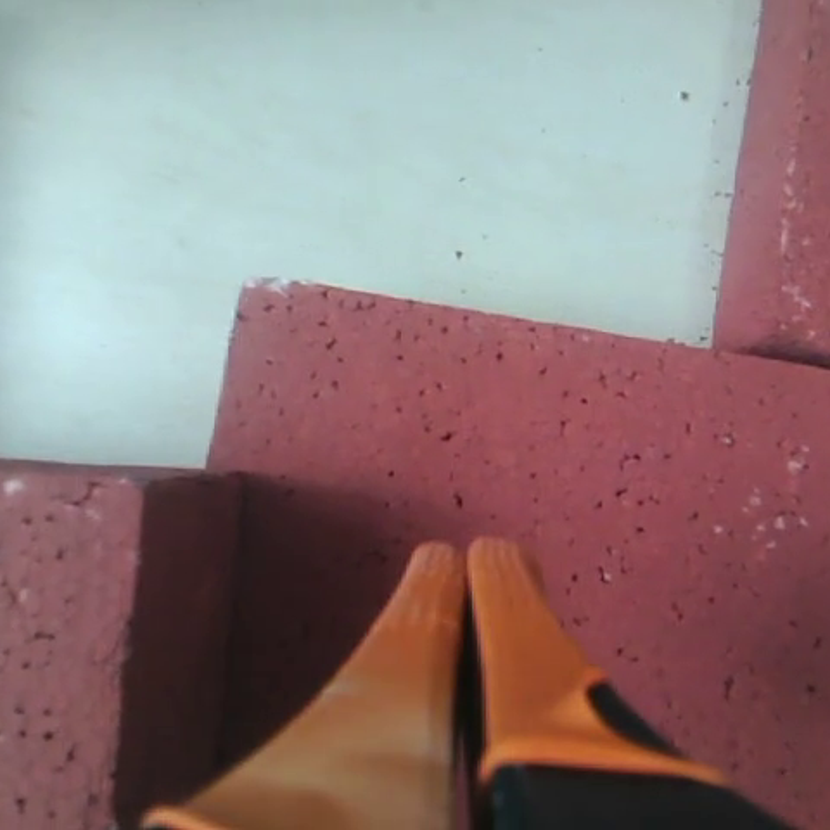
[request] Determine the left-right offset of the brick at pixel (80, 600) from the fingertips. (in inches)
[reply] left: 2.4 inches
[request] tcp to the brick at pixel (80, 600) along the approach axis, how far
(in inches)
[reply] 0.6 inches
